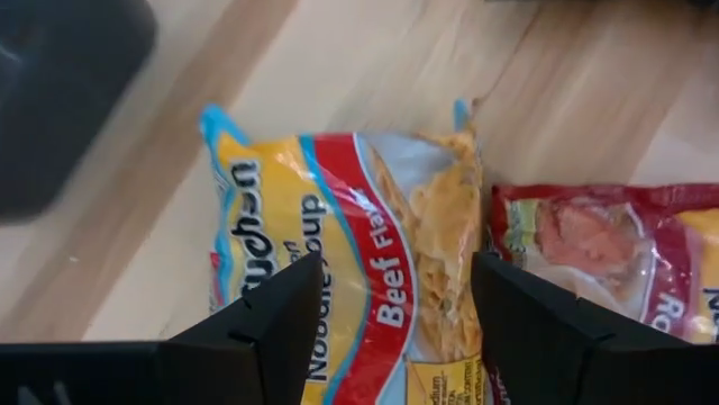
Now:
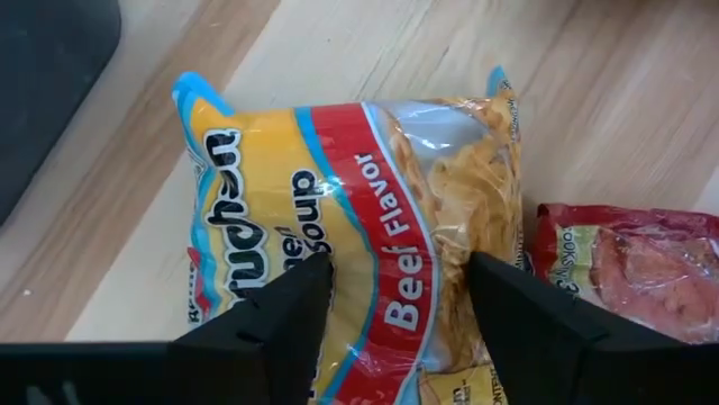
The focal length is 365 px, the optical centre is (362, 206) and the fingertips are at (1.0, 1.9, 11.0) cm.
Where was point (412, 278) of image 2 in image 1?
[396, 284]
